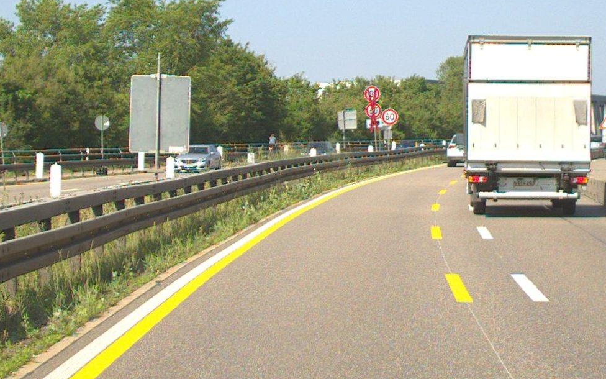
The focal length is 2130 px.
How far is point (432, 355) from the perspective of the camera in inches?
580

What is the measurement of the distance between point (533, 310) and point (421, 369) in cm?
496

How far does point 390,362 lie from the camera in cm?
1427

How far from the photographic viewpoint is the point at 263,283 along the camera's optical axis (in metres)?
21.5

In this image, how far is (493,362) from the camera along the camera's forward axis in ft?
46.7

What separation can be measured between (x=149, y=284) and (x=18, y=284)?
342 centimetres

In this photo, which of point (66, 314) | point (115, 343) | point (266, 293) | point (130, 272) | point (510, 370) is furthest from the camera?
point (130, 272)

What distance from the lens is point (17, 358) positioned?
1422 centimetres

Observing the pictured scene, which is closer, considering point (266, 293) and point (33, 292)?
point (33, 292)

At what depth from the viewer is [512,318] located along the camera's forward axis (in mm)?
17701

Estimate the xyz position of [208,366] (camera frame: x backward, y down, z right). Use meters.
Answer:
(-14.02, 1.15, -0.62)

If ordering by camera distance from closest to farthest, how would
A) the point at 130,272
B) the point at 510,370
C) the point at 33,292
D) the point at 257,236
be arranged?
the point at 510,370 → the point at 33,292 → the point at 130,272 → the point at 257,236

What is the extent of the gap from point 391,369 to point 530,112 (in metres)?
25.2

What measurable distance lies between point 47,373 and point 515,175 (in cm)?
2606

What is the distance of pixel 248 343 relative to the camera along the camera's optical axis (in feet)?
51.2

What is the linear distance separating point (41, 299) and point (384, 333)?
3151 millimetres

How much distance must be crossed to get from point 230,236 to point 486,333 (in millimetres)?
13874

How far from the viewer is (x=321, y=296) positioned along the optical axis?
65.0 feet

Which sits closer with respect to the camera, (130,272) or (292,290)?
(292,290)

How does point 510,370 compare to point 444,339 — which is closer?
point 510,370

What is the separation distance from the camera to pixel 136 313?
17990 mm

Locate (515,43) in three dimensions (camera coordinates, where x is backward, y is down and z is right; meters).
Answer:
(-38.76, -2.65, 3.87)

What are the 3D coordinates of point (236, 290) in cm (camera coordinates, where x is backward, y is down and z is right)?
(-2051, 97, -65)
